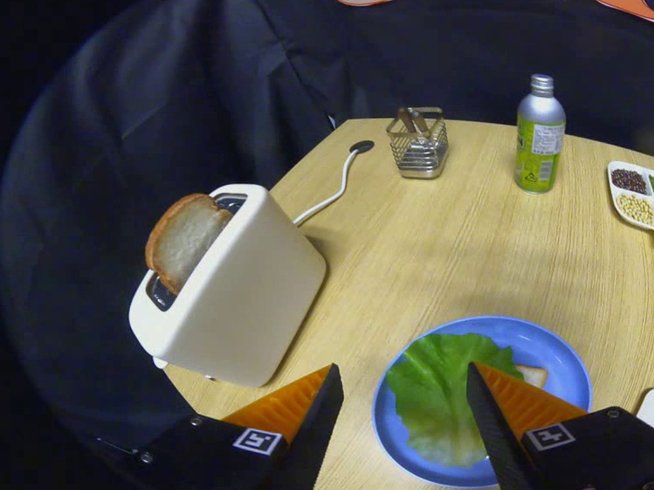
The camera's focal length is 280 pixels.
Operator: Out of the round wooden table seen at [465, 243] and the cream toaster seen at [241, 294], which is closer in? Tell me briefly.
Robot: Going with the cream toaster.
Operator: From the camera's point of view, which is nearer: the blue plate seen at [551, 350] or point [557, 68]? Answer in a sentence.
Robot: The blue plate seen at [551, 350] is closest.
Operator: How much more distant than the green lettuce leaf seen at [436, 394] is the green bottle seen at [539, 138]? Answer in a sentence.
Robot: Depth difference is 41 millimeters.
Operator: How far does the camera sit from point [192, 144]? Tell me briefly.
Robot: Roughly 796 millimeters from the viewpoint.
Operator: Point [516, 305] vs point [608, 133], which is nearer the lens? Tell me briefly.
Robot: Closer: point [516, 305]
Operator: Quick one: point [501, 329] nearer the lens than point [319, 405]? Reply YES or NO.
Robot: NO
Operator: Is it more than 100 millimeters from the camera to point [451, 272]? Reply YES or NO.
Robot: YES
